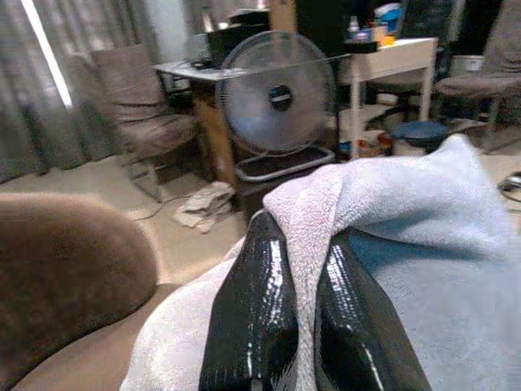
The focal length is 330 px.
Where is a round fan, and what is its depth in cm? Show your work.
Pixel: (278, 106)
Opposite edges: (223, 114), (332, 71)
Size in the image = √((332 − 223)² + (114 − 71)²) = 117 px
Real size ≈ 42.8 cm
Depth = focal length × real size ÷ size in the image = 330 × 42.8 ÷ 117 = 120.7 cm
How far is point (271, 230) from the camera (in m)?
0.074
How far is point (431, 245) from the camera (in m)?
0.104
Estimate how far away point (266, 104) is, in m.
1.164
